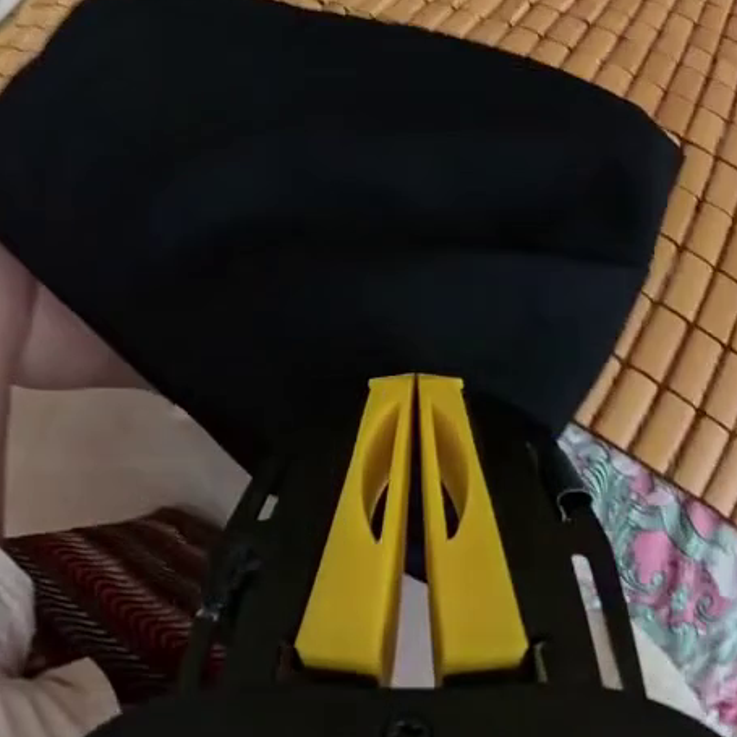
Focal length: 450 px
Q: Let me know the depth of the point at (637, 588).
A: ~17.3 cm
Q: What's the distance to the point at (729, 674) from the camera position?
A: ~15.6 cm
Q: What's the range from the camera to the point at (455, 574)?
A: ~6.6 cm
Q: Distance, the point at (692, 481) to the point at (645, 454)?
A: ~2.8 cm
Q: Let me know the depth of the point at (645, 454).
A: ~17.8 cm
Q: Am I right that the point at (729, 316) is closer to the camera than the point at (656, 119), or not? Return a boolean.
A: True
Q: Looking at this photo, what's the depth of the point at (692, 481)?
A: ~17.1 cm
